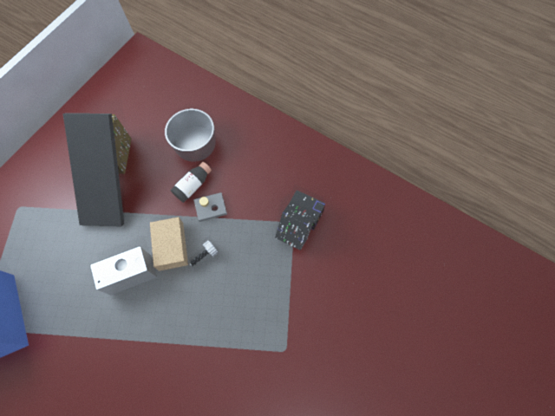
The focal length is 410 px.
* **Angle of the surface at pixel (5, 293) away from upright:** 0°
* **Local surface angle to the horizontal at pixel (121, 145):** 90°
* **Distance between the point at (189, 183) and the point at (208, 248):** 169mm
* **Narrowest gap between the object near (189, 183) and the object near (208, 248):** 117mm
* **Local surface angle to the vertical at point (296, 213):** 61°
